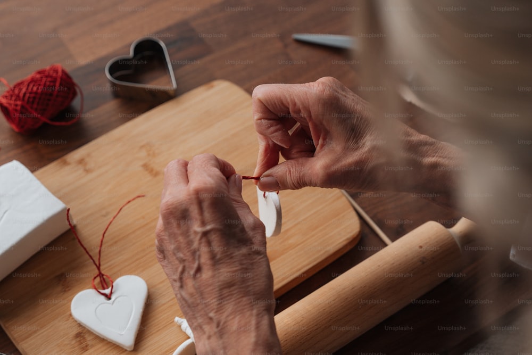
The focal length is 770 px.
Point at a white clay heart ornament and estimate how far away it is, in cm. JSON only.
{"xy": [113, 310], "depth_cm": 63.4}
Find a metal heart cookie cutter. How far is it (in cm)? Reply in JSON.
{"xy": [142, 72], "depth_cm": 80.5}
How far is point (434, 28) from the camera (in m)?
0.320
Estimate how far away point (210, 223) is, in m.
0.552
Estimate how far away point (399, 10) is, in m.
0.325
